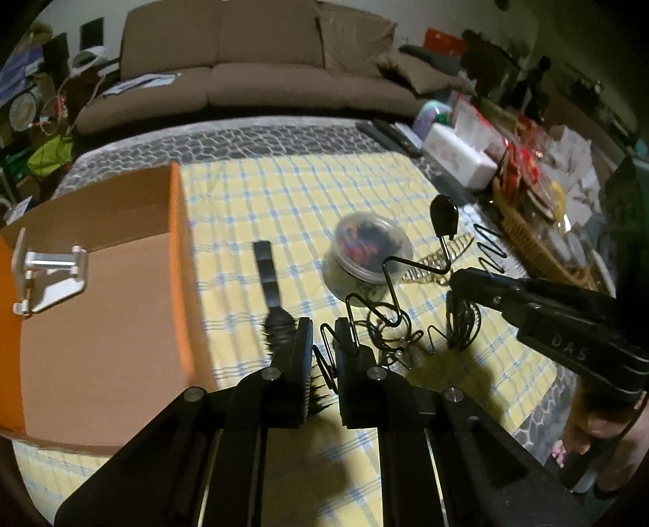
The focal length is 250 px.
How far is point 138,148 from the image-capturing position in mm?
374

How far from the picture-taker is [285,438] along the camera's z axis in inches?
6.62

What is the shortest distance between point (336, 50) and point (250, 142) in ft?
4.240

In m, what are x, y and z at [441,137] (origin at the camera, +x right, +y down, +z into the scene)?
(0.276, -0.289, 0.486)

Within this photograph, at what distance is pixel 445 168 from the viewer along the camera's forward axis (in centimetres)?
50.2

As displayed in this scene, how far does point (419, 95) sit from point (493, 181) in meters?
0.995

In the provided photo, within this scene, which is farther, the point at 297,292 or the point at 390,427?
the point at 297,292

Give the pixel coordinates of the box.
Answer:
(101, 283)

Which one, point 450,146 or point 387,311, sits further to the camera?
point 450,146

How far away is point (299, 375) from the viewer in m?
0.080

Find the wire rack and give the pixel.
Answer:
[392,292]

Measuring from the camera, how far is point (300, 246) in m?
0.300

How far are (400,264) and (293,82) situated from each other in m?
1.027

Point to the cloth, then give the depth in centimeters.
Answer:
(263, 194), 34.5 centimeters

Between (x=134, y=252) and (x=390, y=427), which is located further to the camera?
(x=134, y=252)

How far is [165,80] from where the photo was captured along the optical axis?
2.272 feet

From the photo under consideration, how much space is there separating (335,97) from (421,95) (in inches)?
21.80

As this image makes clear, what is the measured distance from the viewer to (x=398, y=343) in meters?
0.245

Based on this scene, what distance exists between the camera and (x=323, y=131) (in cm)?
52.3

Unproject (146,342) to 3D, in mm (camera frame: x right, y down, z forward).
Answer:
(-167, 77, 186)
